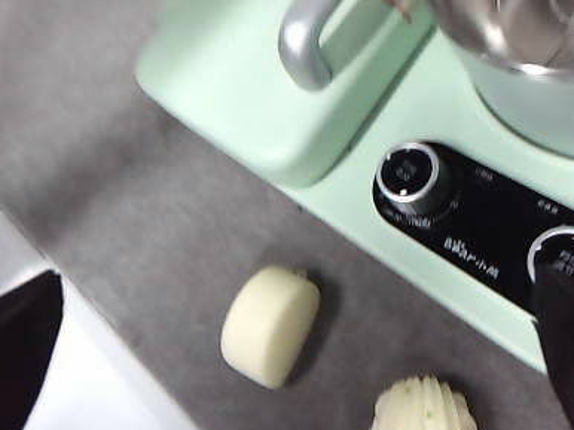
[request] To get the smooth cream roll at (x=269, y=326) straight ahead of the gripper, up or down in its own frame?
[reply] down
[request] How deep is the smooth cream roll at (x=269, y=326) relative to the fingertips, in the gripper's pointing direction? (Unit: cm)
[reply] 20.0
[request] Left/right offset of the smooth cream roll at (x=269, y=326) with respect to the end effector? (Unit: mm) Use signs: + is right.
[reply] -16
